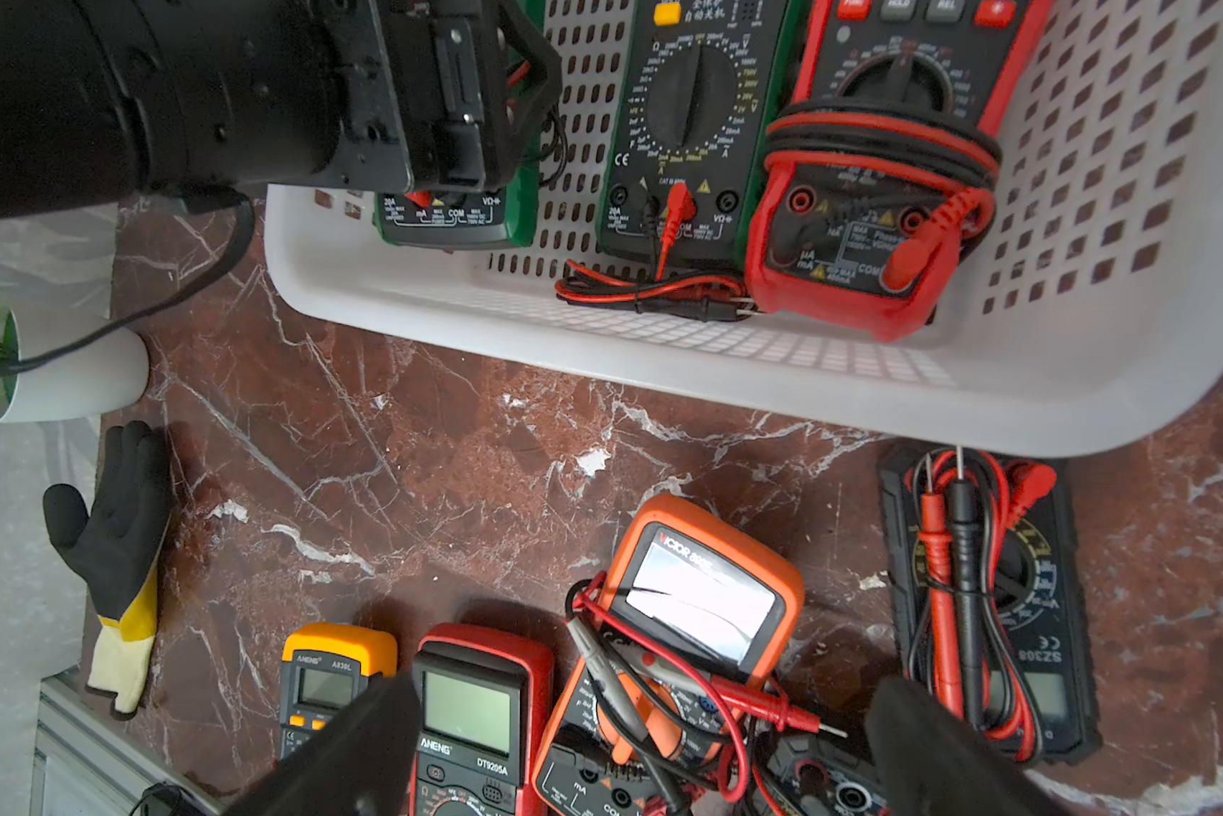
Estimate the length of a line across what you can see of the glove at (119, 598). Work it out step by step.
Real size ≈ 21.0 cm
Endpoints: (103, 467), (134, 709)
Size in the image = sqrt((134 - 103)^2 + (709 - 467)^2) = 244 px
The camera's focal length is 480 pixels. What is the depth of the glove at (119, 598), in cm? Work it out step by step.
Depth = focal length * real size / size in the image = 480 * 21.0 / 244 = 41.3 cm
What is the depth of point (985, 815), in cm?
6.6
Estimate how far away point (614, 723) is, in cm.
20.7
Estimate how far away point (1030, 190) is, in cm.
18.5
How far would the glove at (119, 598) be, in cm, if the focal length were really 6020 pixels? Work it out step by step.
Depth = focal length * real size / size in the image = 6020 * 21.0 / 244 = 518.1 cm
